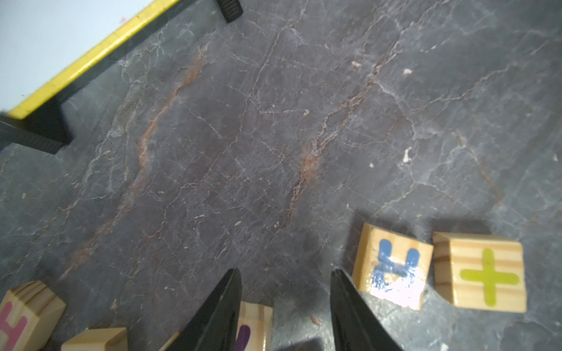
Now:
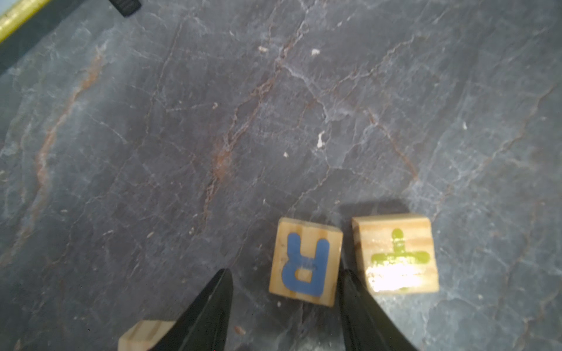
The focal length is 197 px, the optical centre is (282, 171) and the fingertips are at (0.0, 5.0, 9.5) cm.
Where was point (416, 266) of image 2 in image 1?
[504, 286]
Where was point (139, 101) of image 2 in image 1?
[235, 101]
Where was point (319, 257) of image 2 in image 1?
[409, 265]
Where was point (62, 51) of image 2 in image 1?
[167, 49]
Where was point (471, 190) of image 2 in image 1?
[557, 220]
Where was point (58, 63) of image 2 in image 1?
[163, 59]
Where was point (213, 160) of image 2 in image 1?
[301, 163]
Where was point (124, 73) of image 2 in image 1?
[223, 74]
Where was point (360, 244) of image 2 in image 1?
[447, 258]
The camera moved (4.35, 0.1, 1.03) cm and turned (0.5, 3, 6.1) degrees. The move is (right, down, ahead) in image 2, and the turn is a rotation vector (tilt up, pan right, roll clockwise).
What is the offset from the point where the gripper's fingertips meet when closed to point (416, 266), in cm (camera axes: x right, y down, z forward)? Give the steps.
In image 1: (504, 286)
Lens distortion: small
With the camera's turn undone = (504, 286) rotated by (-0.5, -3, -6.1) degrees = (493, 259)
Shift in x = 493 − 416 = 77 px
Pixels from centre = 493 − 282 = 211 px
Depth = (focal length × move right − pixels from centre × move ahead) / shift = (197 × 4.35 − 211 × 1.03) / 77 = (856.95 − 217.33) / 77 = 639.62 / 77 = 8.3 cm
Right of the camera ≈ 5.6 cm
Down from the camera ≈ 3.8 cm
Offset = (right, down, depth) − fingertips = (5.6, 3.8, 8.3) − (0.0, 5.0, 9.5) = (5.6, -1.2, -1.2) cm
Would closing now pinch that exact spot? no
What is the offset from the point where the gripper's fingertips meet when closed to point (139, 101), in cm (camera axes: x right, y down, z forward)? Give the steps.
In image 1: (235, 101)
Lens distortion: small
With the camera's turn undone = (235, 101) rotated by (-0.5, -3, -6.1) degrees = (217, 108)
Shift in x = 217 − 139 = 78 px
Pixels from centre = 217 − 282 = -65 px
Depth = (focal length × move right − pixels from centre × move ahead) / shift = (197 × 4.35 − (-65) × 1.03) / 78 = (856.95 − (-66.95)) / 78 = 923.9 / 78 = 11.8 cm
Right of the camera ≈ -8.6 cm
Down from the camera ≈ -3.9 cm
Offset = (right, down, depth) − fingertips = (-8.6, -3.9, 11.8) − (0.0, 5.0, 9.5) = (-8.6, -8.9, 2.3) cm
Would closing now pinch that exact spot? no
